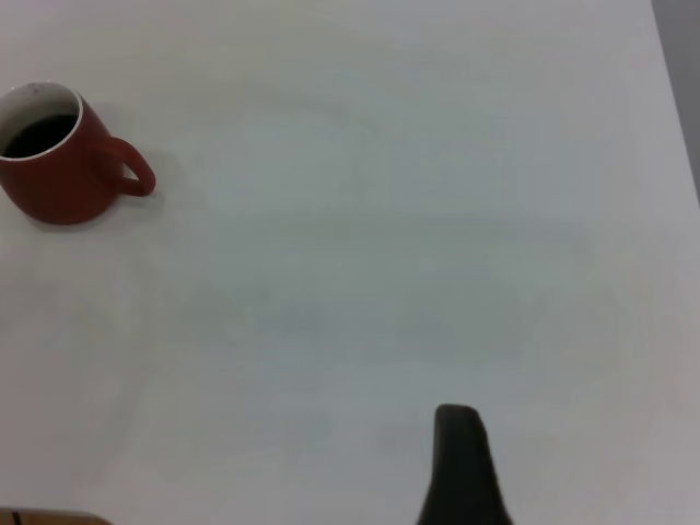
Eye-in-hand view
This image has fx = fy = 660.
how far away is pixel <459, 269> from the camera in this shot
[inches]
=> 22.0 in.
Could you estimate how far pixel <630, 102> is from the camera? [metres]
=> 0.650 m.
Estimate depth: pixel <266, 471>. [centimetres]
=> 47.9 cm.
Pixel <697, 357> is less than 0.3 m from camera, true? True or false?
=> False.
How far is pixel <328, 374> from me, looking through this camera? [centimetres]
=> 51.5 cm.
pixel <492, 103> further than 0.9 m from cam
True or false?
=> False.
